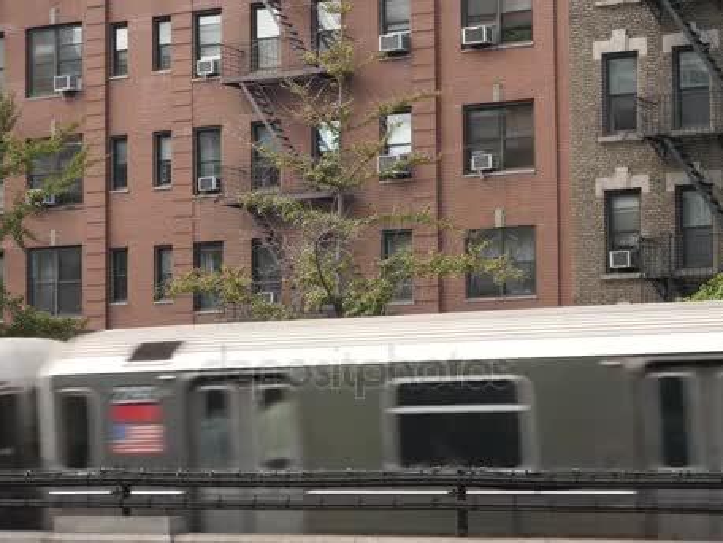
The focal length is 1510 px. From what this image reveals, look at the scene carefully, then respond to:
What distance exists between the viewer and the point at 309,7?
38869mm

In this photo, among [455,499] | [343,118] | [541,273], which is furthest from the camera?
[541,273]

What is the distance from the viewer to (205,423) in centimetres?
1779

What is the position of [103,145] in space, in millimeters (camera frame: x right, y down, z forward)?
(-7090, -3469, 41620)

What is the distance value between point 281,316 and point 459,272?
12.2ft

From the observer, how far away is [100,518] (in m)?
14.8

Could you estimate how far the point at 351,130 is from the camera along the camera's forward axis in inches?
1357

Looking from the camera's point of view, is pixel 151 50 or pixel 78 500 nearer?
pixel 78 500

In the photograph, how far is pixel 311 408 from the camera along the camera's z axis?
17216mm

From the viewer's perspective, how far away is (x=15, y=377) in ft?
66.6

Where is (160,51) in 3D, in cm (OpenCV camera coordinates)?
(-548, -600, 4135)

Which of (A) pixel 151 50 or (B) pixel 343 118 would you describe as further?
(A) pixel 151 50

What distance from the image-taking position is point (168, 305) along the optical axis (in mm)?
40442

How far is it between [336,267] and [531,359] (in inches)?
544

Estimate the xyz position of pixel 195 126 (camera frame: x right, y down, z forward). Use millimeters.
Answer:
(-4423, -3872, 40384)

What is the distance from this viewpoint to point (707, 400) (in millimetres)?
15495

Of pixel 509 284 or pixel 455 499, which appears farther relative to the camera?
pixel 509 284

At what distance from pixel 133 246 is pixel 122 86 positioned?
14.6 feet

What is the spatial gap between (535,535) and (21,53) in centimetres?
3090

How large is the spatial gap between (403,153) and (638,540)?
988 inches

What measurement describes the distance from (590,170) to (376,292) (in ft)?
28.7

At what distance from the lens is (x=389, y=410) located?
55.2 feet

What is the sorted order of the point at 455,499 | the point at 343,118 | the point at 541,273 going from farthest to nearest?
the point at 541,273 > the point at 343,118 > the point at 455,499
